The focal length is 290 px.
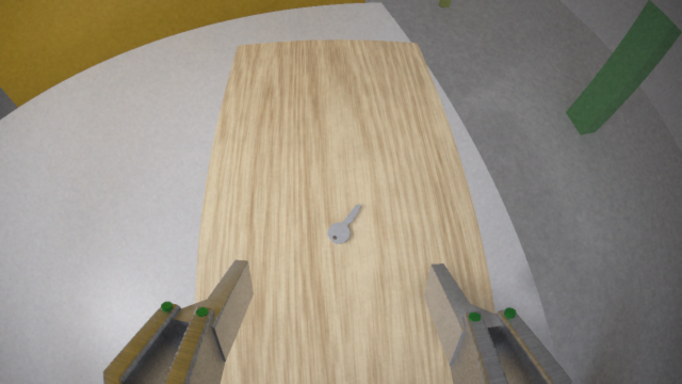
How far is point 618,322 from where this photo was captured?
3.306 feet

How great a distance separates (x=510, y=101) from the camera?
166.0 cm

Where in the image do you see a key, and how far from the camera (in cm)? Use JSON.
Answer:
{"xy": [342, 227], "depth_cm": 25.7}

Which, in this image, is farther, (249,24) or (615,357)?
(615,357)

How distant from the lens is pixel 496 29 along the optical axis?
2116 mm

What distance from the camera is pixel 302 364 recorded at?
0.21 meters

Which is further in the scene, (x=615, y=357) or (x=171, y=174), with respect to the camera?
(x=615, y=357)

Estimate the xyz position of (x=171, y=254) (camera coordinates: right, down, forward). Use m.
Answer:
(-0.162, 0.059, 0.239)

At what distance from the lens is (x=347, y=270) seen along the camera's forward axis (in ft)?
0.80

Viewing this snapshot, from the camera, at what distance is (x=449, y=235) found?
26.2cm

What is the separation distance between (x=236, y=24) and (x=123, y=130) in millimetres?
252

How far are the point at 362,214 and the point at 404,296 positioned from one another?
83mm

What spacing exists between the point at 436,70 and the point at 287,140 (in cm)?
174.5

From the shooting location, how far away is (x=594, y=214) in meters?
1.31

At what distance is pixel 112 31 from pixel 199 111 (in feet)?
1.35

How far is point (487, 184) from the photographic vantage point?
291 mm

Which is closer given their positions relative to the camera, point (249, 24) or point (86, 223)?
point (86, 223)

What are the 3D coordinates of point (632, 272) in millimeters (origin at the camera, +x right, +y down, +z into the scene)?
(1886, 521, 1141)
